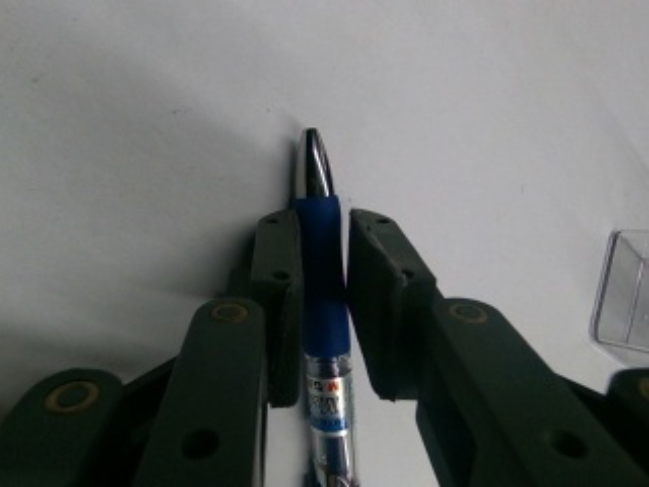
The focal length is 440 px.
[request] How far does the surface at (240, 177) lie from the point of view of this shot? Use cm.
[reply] Roughly 10.3 centimetres.
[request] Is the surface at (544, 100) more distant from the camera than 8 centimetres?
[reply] yes
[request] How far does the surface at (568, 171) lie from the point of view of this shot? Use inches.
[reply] The depth is 8.1 inches.
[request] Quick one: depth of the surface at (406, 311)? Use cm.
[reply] Looks like 7.9 centimetres.
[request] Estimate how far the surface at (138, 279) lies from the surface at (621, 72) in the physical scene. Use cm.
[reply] I'd say 25.9 centimetres.
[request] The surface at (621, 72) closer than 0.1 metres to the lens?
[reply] no
